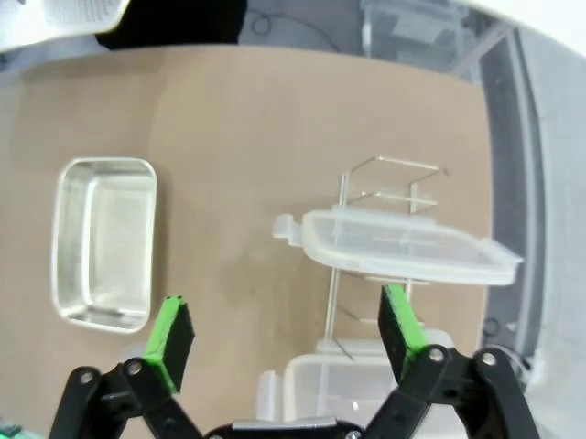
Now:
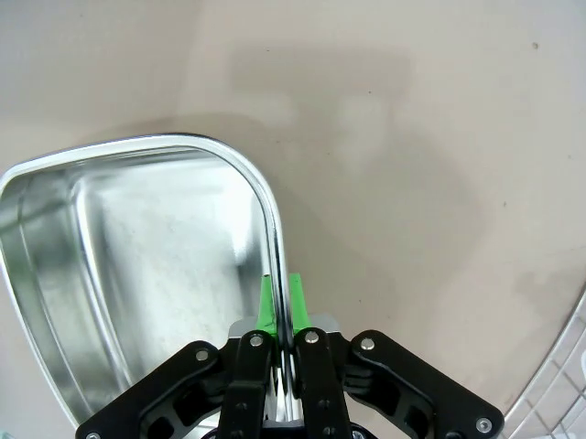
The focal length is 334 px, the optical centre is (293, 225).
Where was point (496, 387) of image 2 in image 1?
[302, 292]
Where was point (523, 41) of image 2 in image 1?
[256, 115]
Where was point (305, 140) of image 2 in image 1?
[171, 175]
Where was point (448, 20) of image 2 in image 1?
[220, 119]
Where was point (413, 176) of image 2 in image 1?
[212, 181]
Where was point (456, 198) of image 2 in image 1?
[232, 186]
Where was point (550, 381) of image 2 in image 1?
[352, 291]
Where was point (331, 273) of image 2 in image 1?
[187, 227]
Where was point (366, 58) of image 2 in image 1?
[190, 142]
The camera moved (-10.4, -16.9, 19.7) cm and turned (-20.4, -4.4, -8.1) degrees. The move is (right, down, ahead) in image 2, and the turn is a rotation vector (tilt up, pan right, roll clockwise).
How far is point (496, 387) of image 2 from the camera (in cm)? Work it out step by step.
In image 1: (302, 292)
Lens distortion: too large to triangulate
Depth ≈ 18.3 cm
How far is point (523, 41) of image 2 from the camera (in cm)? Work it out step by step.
In image 1: (256, 115)
Lens distortion: too large to triangulate
Depth ≈ 12.0 cm
